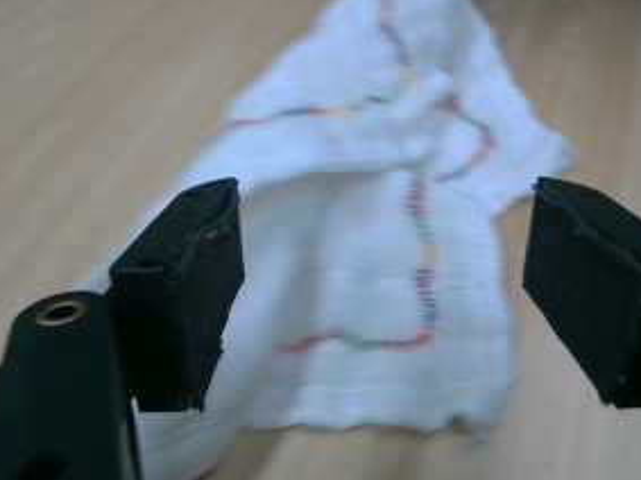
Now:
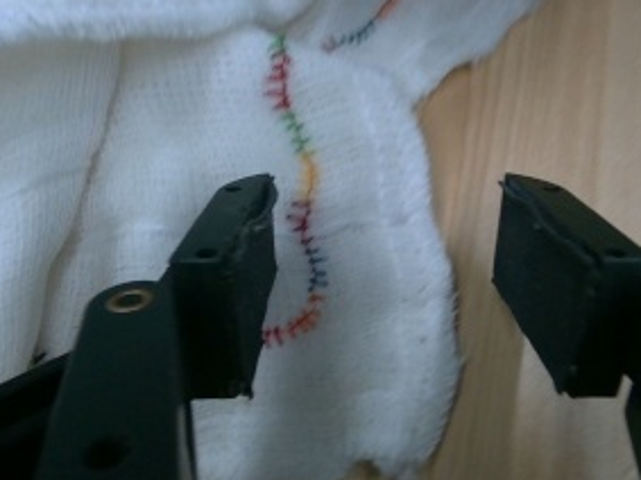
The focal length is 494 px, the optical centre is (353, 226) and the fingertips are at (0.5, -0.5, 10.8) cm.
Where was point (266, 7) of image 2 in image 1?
[406, 155]
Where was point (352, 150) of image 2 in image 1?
[455, 243]
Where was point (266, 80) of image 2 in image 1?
[405, 198]
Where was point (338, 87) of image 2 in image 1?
[447, 205]
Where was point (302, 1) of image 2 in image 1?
[425, 151]
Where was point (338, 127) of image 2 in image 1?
[447, 229]
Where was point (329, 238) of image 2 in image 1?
[440, 293]
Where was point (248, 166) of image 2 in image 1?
[394, 247]
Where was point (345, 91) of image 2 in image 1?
[451, 208]
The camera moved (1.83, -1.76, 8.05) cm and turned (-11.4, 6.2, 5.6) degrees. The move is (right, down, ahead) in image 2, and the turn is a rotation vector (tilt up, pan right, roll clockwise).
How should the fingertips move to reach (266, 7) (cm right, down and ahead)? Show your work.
Match in image 1: (406, 155)
Lens distortion: small
Without the rotation = (406, 155) rotated by (11.4, -6.2, -5.6) degrees = (341, 49)
Shift in x = 341 − 266 = 75 px
Pixels from centre = 341 − 353 = -12 px
Depth = (focal length × move right − pixels from centre × move ahead) / shift = (494 × 1.83 − (-12) × 8.05) / 75 = (904.02 − (-96.6)) / 75 = 1000.62 / 75 = 13.3 cm
Right of the camera = (x − centre x) × depth / focal length = (266 − 353) × 13.3 / 494 = -2.3 cm
Down from the camera = (y − centre y) × depth / focal length = (7 − 226) × 13.3 / 494 = -5.9 cm
From the fingertips = (right, down, depth) − fingertips = (-2.3, -5.9, 13.3) − (0.5, -0.5, 10.8) = (-2.8, -5.4, 2.5) cm
Between the fingers? no
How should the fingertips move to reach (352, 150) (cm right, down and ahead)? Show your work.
Match in image 1: (455, 243)
Lens distortion: small
Without the rotation = (455, 243) rotated by (11.4, -6.2, -5.6) degrees = (398, 137)
Shift in x = 398 − 352 = 46 px
Pixels from centre = 398 − 353 = 45 px
Depth = (focal length × move right − pixels from centre × move ahead) / shift = (494 × 1.83 − 45 × 8.05) / 46 = (904.02 − 362.25) / 46 = 541.77 / 46 = 11.8 cm
Right of the camera = (x − centre x) × depth / focal length = (352 − 353) × 11.8 / 494 = 0.0 cm
Down from the camera = (y − centre y) × depth / focal length = (150 − 226) × 11.8 / 494 = -1.8 cm
From the fingertips = (right, down, depth) − fingertips = (0.0, -1.8, 11.8) − (0.5, -0.5, 10.8) = (-0.5, -1.3, 1.0) cm
Between the fingers? maybe
